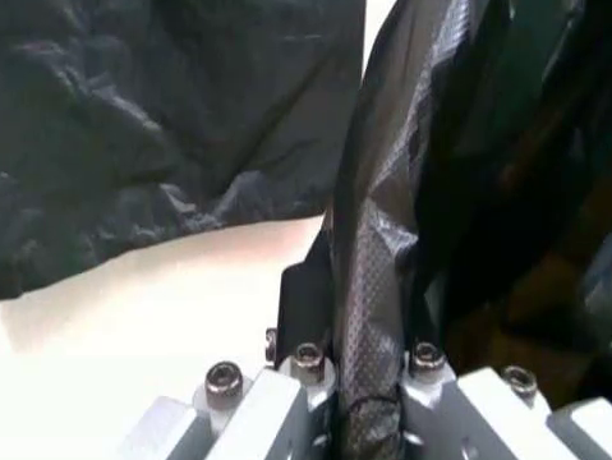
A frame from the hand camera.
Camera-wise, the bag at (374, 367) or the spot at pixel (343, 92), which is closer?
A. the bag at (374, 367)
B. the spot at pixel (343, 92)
A.
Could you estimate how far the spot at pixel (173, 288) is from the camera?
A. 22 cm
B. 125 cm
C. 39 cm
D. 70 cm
C.
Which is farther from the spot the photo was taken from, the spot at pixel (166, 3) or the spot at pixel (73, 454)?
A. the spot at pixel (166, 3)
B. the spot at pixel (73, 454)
B.
